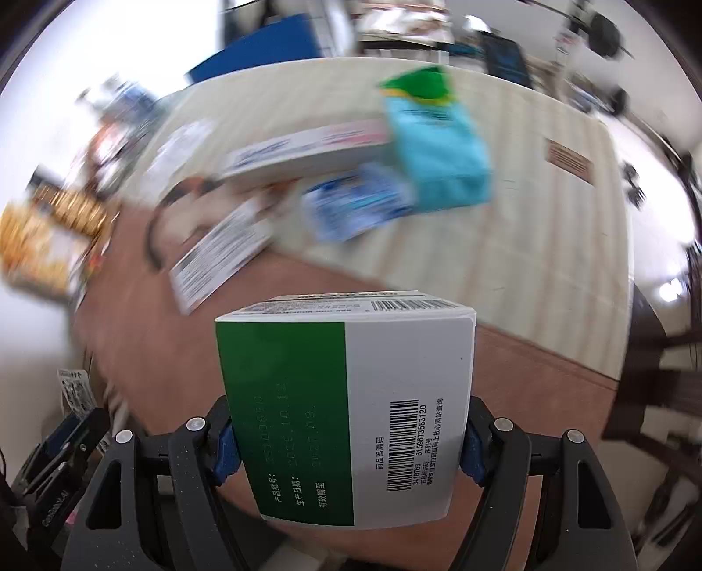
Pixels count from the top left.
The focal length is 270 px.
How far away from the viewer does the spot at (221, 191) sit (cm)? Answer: 32.8 cm
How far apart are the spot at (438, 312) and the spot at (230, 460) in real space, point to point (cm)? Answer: 7.9 cm
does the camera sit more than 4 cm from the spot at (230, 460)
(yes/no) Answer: yes
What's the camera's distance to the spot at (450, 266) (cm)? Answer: 24.2 cm
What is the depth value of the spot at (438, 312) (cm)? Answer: 7.2 cm
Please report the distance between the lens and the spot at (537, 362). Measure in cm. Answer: 20.3 cm
